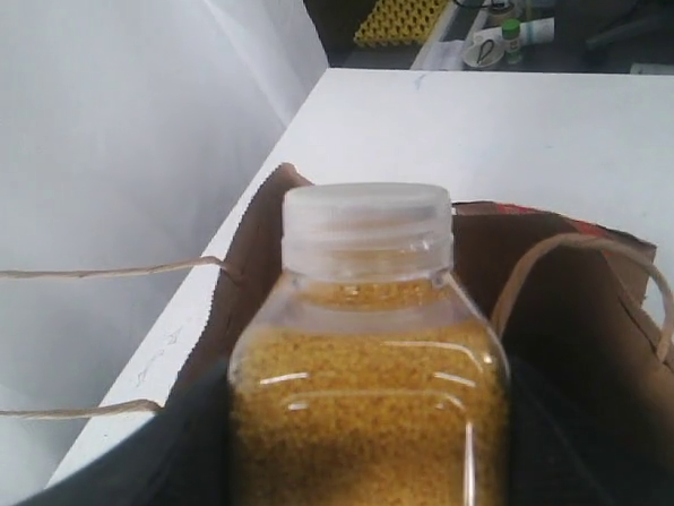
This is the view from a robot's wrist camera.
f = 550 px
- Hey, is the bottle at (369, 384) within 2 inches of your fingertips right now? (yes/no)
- Yes
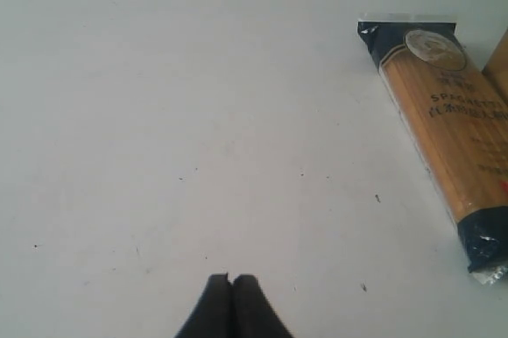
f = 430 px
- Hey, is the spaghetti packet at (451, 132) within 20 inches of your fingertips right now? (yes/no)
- Yes
